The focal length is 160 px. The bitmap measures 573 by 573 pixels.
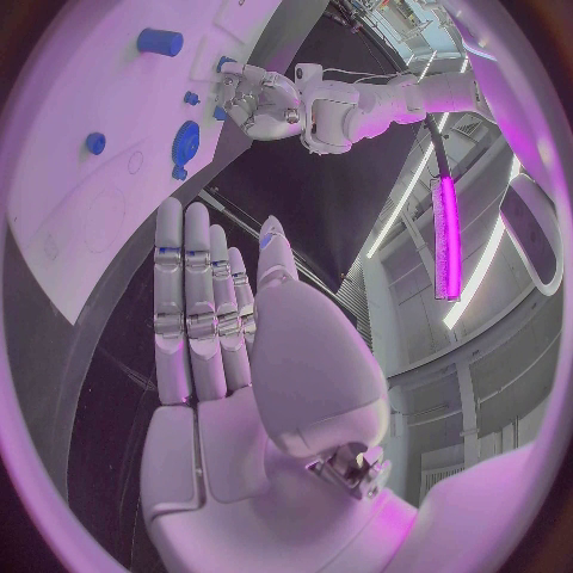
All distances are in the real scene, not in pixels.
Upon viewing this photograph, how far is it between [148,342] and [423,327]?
3.13m

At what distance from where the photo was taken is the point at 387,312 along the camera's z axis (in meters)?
2.02

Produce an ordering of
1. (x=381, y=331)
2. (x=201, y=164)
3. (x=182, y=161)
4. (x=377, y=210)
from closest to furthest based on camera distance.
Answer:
(x=182, y=161) → (x=201, y=164) → (x=377, y=210) → (x=381, y=331)

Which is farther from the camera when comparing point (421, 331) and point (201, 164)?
point (421, 331)

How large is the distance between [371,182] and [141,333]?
5.593 feet

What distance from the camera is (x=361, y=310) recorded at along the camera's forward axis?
1598 millimetres

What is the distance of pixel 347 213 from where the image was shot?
118.8 cm

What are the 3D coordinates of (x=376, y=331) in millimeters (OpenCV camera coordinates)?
(1117, 424, 1655)

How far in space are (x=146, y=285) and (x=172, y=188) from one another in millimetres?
628

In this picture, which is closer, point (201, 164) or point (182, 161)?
point (182, 161)

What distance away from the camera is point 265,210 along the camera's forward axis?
110.1 centimetres

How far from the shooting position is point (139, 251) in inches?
8.62

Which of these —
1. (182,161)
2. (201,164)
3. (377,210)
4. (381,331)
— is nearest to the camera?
(182,161)

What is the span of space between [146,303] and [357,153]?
153.8 cm

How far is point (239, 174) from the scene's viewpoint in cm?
96.7

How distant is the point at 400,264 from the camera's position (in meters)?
2.46

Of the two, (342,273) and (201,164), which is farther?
(342,273)

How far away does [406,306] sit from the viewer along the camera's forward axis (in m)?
2.25

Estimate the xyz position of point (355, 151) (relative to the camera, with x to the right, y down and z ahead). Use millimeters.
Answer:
(547, -796, 953)

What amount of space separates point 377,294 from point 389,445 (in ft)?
5.14

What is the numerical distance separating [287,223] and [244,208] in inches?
12.90

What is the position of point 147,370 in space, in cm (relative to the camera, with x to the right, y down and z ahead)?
(-60.5, 30.9, 54.2)

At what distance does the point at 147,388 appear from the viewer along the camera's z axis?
1.709 feet
